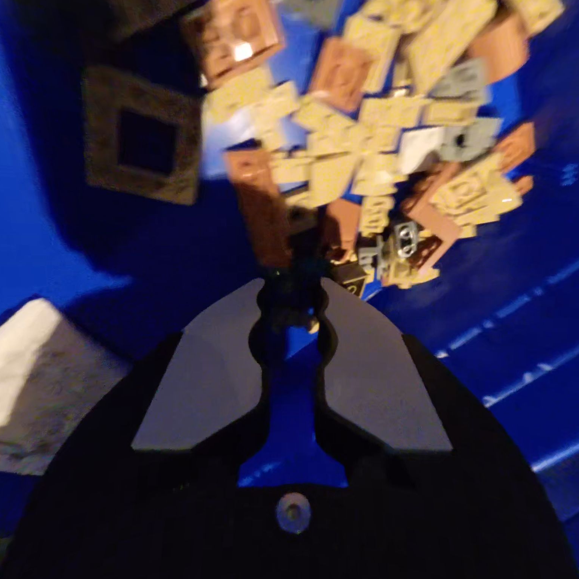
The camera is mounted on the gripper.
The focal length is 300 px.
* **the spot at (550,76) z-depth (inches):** 4.2
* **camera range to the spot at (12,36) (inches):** 3.1
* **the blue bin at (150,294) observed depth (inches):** 5.2
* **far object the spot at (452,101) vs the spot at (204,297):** spot at (204,297)
